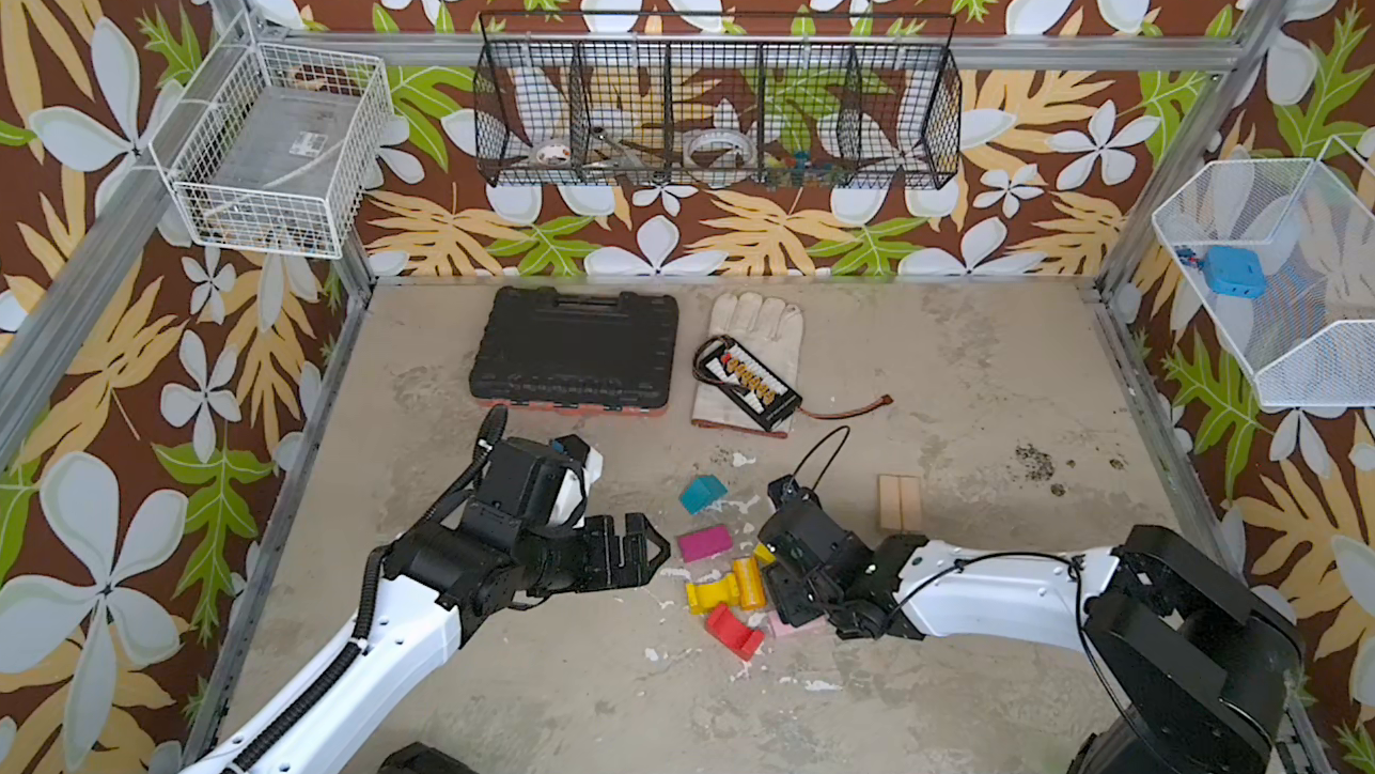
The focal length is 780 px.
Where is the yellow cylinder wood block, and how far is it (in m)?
(699, 596), 0.890 m
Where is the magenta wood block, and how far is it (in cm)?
(714, 540), 95.3 cm
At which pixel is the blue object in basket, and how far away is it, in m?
(1237, 271), 0.874 m
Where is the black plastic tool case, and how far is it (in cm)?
(548, 349), 109.1 cm
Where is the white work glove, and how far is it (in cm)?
(770, 330), 115.1 cm
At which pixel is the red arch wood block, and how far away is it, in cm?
(721, 622), 87.3 cm
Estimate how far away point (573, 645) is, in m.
0.88
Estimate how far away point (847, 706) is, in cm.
84.2
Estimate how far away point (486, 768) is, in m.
0.80
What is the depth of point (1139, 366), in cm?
119.1
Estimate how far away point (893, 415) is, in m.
1.07
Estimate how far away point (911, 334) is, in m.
1.17
